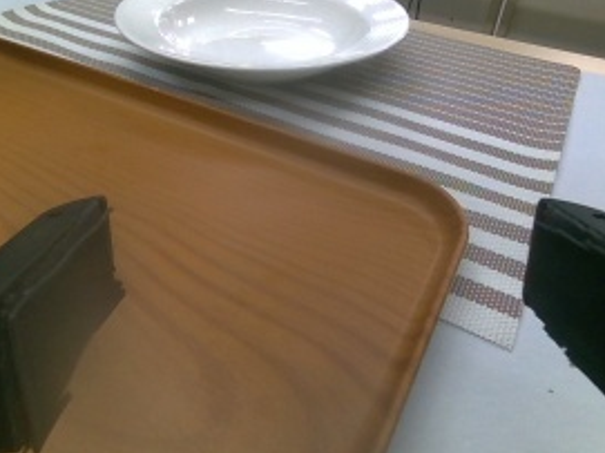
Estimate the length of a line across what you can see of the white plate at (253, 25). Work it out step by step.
Physical size ≈ 19.7 cm
Edges: (117, 25), (407, 25)
Size in the image = 407 − 117 = 290 px
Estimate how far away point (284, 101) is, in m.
0.312
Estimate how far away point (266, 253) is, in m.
0.199
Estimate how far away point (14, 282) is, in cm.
6.2
